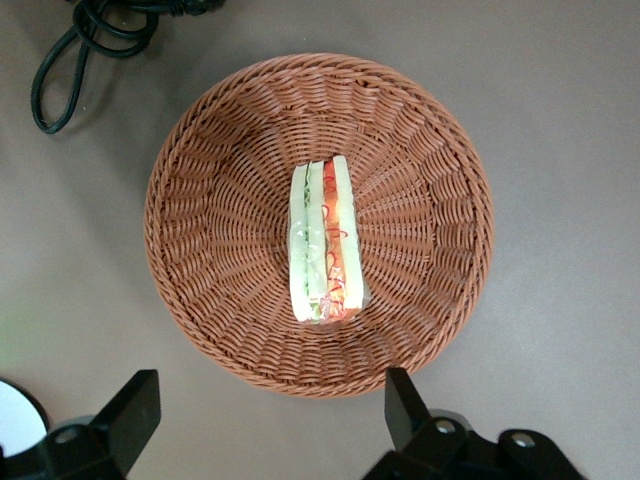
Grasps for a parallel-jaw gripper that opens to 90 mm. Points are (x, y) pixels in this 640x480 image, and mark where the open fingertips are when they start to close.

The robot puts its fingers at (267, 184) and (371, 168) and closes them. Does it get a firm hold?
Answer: No

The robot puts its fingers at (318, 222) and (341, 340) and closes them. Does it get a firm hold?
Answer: No

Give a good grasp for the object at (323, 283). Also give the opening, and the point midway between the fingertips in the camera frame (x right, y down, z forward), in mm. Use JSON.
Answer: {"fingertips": [[268, 280], [387, 264]], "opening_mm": 86, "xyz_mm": [3, 19, 275]}

